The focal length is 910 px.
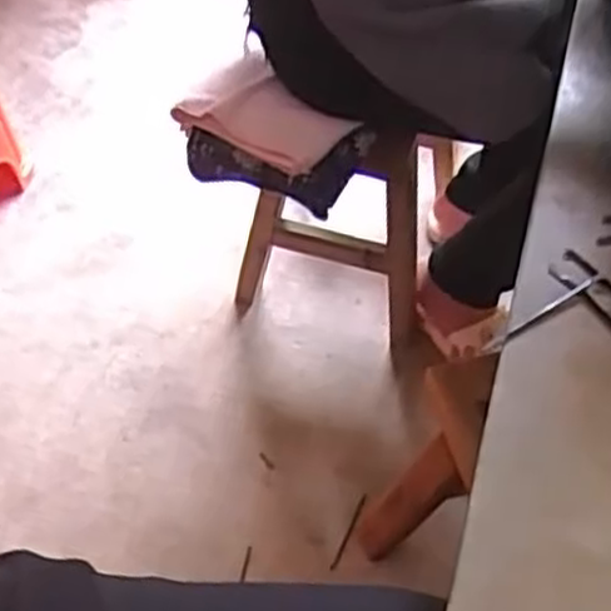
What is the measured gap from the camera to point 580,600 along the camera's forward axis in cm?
49.4

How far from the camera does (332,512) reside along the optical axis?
44.34 inches

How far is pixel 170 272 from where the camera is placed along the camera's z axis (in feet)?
4.519

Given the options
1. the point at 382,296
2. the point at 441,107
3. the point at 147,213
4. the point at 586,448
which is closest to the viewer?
the point at 586,448

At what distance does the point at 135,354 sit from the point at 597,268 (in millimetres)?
785

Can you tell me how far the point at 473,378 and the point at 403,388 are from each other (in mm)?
361

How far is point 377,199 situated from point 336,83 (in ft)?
0.568

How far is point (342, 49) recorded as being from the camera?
0.938 metres

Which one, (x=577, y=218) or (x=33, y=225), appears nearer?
(x=577, y=218)

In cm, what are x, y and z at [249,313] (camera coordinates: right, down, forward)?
(-8.2, 1.4, 132.3)

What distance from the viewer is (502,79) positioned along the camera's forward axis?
931 mm

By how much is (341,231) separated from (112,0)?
0.986 meters

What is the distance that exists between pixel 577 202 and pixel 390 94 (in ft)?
1.062

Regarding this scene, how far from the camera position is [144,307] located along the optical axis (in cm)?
134.2

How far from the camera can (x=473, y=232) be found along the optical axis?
4.089ft

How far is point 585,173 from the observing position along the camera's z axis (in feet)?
2.356

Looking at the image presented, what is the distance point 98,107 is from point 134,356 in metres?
0.592

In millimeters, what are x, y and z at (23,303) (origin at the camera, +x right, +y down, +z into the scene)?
(-427, -1, 1366)

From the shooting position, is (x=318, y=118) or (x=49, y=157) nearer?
(x=318, y=118)

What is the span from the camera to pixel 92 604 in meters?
0.480

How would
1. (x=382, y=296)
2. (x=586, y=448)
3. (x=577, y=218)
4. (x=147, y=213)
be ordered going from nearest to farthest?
(x=586, y=448)
(x=577, y=218)
(x=382, y=296)
(x=147, y=213)

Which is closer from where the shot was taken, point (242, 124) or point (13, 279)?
point (242, 124)

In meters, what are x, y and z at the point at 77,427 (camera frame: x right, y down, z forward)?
(-0.305, 0.164, 1.194)
